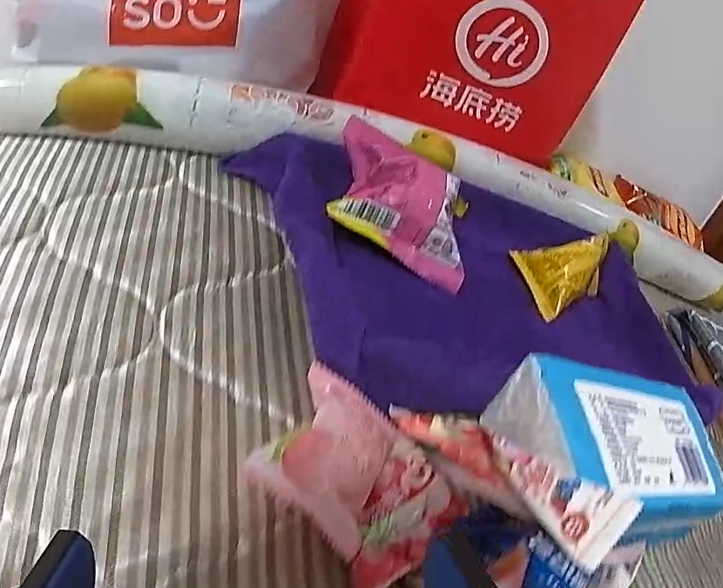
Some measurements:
<question>How much distance lies between the surface at (134, 19) and the surface at (699, 204), point to point? I need it in mm.</question>
<answer>Approximately 824 mm.</answer>
<question>So how far is the surface at (30, 479) from the surface at (138, 494)? I need it in mm.</question>
<answer>Looks like 45 mm.</answer>
<question>Check whether the surface at (134, 19) lies at a greater depth than the surface at (534, 34).</question>
<answer>no</answer>
<question>Kindly provide the distance between the surface at (591, 422) and the surface at (534, 34). I need it in mm.</question>
<answer>About 330 mm, straight-line.</answer>
<question>I'd like to know which is nearer the camera: the surface at (138, 494) or the surface at (699, 204).</question>
<answer>The surface at (138, 494), it seems.</answer>
